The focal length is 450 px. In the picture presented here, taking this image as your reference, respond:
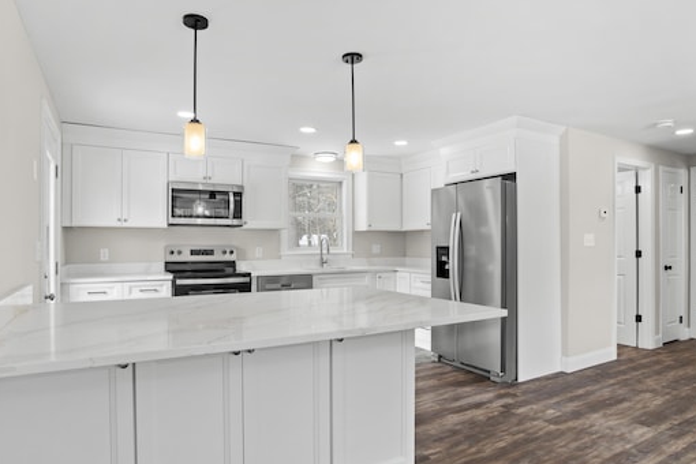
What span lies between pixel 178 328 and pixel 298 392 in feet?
1.91

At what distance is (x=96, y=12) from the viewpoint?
2.14 meters

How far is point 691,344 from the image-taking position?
533 centimetres

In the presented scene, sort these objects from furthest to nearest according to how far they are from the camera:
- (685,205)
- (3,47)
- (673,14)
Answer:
(685,205) > (673,14) > (3,47)

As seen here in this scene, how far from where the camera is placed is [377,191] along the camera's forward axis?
5681 mm

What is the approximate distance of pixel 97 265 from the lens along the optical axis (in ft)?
14.6

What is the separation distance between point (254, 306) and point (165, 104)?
2.12 meters

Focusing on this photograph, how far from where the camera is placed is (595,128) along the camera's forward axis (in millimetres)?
4329

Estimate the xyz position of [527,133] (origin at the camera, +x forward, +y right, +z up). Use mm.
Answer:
(4054, 1585, 870)

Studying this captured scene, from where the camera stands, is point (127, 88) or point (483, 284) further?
point (483, 284)

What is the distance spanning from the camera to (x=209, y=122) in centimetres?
404

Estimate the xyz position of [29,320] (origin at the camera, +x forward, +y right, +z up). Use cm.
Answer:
(174, -123, -34)

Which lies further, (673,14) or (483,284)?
(483,284)

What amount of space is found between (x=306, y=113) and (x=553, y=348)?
3082 mm

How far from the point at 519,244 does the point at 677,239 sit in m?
2.87

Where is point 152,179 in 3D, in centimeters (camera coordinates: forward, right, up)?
(443, -191, 51)

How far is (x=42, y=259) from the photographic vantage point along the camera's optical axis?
2886mm

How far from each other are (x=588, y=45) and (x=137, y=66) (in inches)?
102

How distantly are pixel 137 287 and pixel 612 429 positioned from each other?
3.92 metres

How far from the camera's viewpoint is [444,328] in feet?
14.9

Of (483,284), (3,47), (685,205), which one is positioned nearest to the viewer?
(3,47)

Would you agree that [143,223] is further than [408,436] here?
Yes

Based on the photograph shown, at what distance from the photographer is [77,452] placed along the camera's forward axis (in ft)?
4.85
